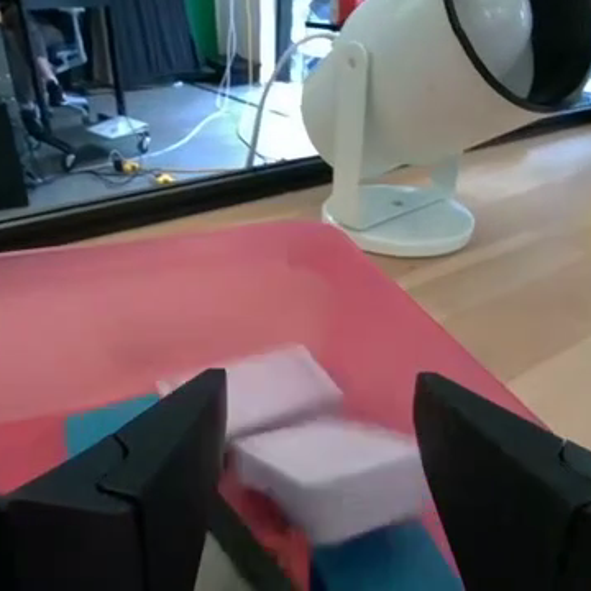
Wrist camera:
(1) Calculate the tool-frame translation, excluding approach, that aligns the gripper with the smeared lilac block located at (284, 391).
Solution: 0.5 centimetres left; 2.8 centimetres down.
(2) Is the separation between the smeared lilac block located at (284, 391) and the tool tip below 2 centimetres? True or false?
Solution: False.
